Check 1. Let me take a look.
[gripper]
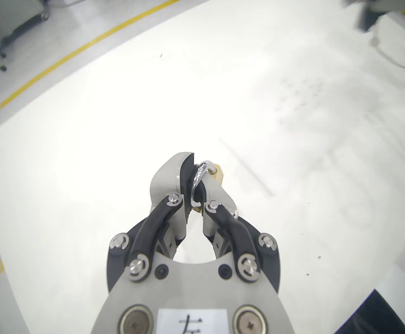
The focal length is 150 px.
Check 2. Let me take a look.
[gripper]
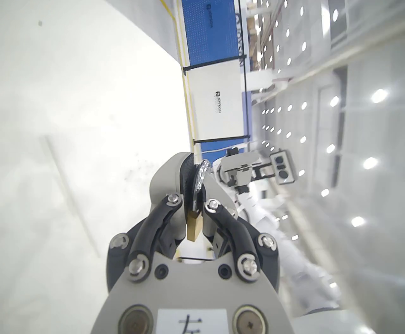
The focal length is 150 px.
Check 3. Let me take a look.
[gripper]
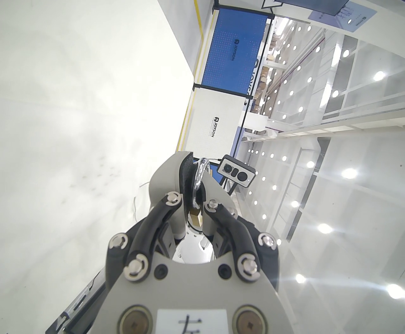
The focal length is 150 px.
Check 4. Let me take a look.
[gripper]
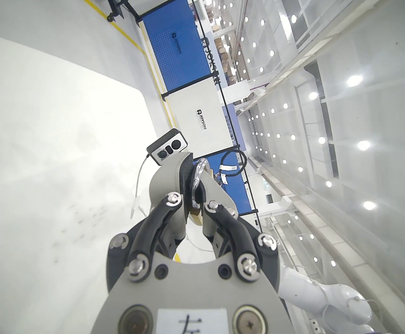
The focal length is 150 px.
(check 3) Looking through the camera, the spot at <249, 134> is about 762.7 cm away.
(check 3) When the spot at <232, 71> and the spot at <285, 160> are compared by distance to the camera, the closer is the spot at <232, 71>.
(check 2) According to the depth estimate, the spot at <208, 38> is 268.3 cm from the camera.
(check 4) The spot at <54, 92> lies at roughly 26.0 cm from the camera.
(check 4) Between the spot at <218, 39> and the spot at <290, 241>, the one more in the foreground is the spot at <290, 241>.
